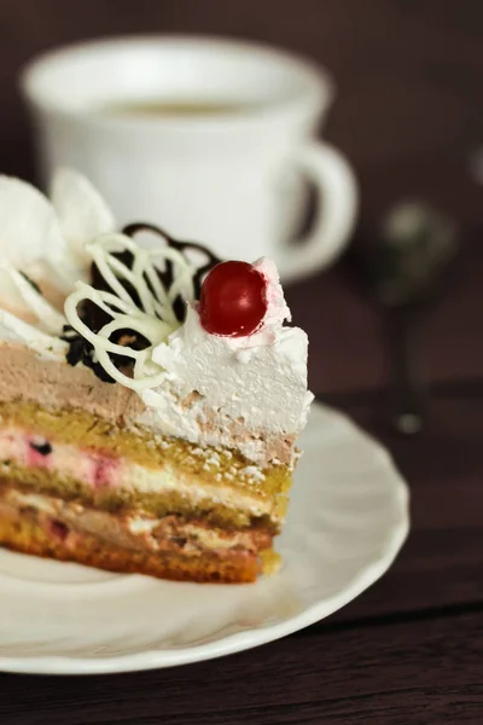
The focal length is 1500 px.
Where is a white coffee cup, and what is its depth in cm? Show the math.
Location: (198, 150)
Edges: (24, 70), (355, 206)
Size in the image = √((355 - 24)² + (206 - 70)²) = 358 px
Actual size ≈ 11.1 cm
Depth = focal length · actual size / size in the image = 1500 · 11.1 / 358 = 46.5 cm
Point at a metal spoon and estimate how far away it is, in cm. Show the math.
Location: (408, 294)
Edges: (401, 431), (413, 202)
Size in the image = √((413 - 401)² + (431 - 202)²) = 229 px
Actual size ≈ 7.7 cm
Depth = focal length · actual size / size in the image = 1500 · 7.7 / 229 = 50.4 cm
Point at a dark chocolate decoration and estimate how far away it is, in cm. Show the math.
Location: (104, 318)
Edges: (71, 365), (188, 242)
Size in the image = √((188 - 71)² + (365 - 242)²) = 170 px
Actual size ≈ 3.8 cm
Depth = focal length · actual size / size in the image = 1500 · 3.8 / 170 = 33.5 cm
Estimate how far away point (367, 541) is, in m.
0.339
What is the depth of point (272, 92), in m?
0.488
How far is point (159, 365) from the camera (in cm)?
32.6
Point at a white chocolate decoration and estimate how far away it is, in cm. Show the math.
Location: (131, 309)
Edges: (126, 386), (137, 244)
Size in the image = √((137 - 126)² + (386 - 244)²) = 142 px
Actual size ≈ 3.2 cm
Depth = focal length · actual size / size in the image = 1500 · 3.2 / 142 = 33.8 cm
